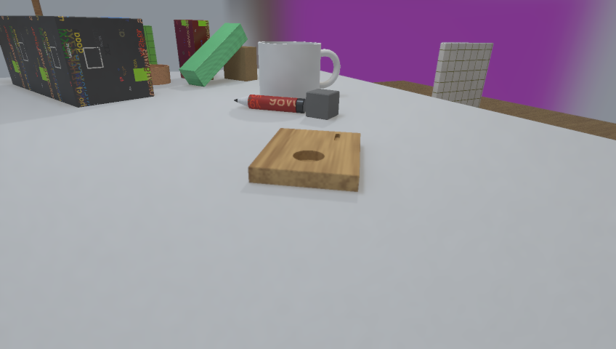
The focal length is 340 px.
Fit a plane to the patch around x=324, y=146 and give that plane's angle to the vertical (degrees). approximately 90 deg
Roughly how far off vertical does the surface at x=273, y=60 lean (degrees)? approximately 0 deg
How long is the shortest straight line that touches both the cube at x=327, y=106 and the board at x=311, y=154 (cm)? approximately 8.4 centimeters
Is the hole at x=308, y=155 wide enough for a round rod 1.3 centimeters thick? yep
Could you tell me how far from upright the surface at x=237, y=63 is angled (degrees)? approximately 0 deg
